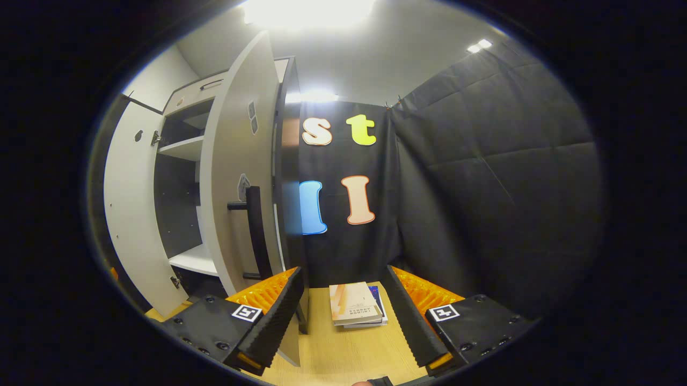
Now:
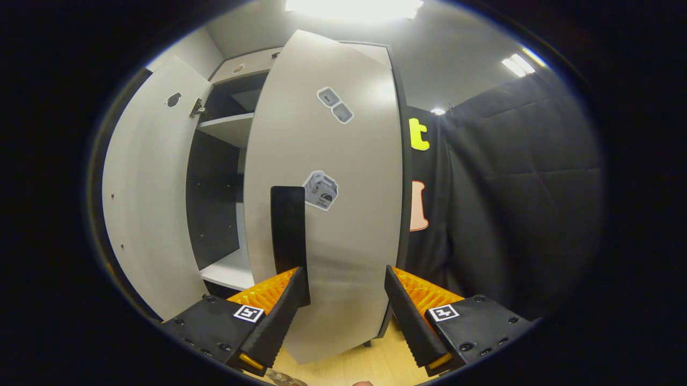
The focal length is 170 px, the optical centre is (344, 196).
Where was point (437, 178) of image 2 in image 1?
[386, 171]
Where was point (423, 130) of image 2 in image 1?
[370, 125]
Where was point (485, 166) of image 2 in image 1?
[430, 155]
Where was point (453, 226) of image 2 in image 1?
[403, 218]
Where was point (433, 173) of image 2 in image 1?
[381, 167]
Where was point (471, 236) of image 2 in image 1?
[421, 228]
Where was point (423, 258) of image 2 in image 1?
[377, 251]
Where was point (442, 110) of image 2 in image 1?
[393, 103]
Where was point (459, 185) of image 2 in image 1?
[407, 176]
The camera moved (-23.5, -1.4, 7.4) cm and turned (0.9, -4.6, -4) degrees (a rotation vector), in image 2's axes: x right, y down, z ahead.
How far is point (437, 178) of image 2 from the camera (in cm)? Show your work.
Match in image 1: (386, 171)
Lens distortion: too large to triangulate
Depth ≈ 96.2 cm
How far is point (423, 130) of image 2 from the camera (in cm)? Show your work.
Match in image 1: (370, 125)
Lens distortion: too large to triangulate
Depth ≈ 99.1 cm
